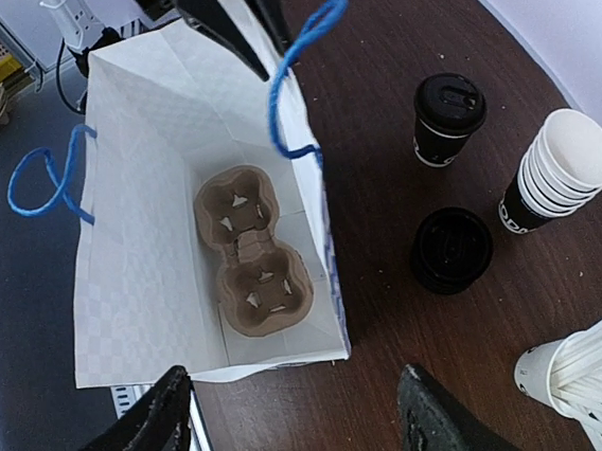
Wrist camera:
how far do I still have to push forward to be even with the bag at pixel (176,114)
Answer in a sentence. Counting only the direction the gripper points, the bag is ahead of the jaw tips by 33 centimetres.
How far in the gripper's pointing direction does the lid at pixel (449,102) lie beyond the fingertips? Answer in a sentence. The approach-axis offset between the TCP and the lid at pixel (449,102) is 32 centimetres.
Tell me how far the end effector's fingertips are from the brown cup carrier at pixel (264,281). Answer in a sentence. The separation between the fingertips and the brown cup carrier at pixel (264,281) measures 36 centimetres.
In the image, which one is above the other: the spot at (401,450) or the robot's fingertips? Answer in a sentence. The robot's fingertips appear above the spot at (401,450) in the image.
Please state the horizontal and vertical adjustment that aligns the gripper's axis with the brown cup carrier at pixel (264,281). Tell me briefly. Move the gripper 3 centimetres left and 19 centimetres down.
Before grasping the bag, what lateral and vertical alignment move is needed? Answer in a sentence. The lateral and vertical move bringing the gripper in line with the bag is 13 centimetres left and 1 centimetre up.
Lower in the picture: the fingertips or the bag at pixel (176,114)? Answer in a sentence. In the picture, the fingertips appear lower than the bag at pixel (176,114).
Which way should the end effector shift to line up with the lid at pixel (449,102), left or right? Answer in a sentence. The lid at pixel (449,102) is positioned to the gripper's right.
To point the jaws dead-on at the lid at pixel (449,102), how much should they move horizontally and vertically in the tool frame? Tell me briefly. You'd move 18 centimetres right and 3 centimetres up.
